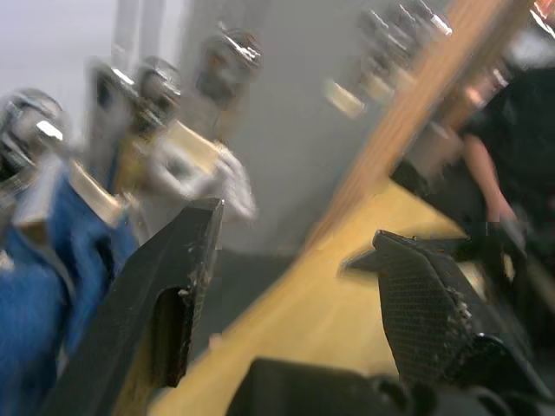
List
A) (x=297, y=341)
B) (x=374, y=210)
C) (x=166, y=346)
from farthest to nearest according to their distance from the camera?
1. (x=374, y=210)
2. (x=297, y=341)
3. (x=166, y=346)

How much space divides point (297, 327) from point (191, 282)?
269 millimetres

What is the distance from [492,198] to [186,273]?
3.488ft

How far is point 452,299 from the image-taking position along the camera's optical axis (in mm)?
67

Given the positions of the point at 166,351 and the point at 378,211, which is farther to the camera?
the point at 378,211

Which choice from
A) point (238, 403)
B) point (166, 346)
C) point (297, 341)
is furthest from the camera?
point (297, 341)

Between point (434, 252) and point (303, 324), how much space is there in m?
0.252

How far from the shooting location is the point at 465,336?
6.2 centimetres

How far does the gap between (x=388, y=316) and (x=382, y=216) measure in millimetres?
414

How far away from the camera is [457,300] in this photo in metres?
0.067

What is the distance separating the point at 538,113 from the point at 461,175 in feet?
0.824

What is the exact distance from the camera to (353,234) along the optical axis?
43.3 cm

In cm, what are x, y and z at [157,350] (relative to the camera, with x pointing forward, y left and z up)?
(6.2, 2.2, -2.6)

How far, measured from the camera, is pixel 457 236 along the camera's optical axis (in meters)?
0.179

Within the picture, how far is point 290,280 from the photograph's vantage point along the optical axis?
0.355m

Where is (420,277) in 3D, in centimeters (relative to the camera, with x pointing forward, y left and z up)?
(7.8, -3.3, -1.6)

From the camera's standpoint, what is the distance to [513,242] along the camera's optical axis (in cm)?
14.8

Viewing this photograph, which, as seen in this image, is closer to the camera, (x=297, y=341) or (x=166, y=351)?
(x=166, y=351)

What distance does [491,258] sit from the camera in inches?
6.13

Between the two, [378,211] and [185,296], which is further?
[378,211]

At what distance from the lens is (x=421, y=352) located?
72mm

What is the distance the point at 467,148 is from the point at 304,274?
0.804 meters

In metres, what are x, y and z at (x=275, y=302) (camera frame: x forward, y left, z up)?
(0.330, 0.001, -0.092)
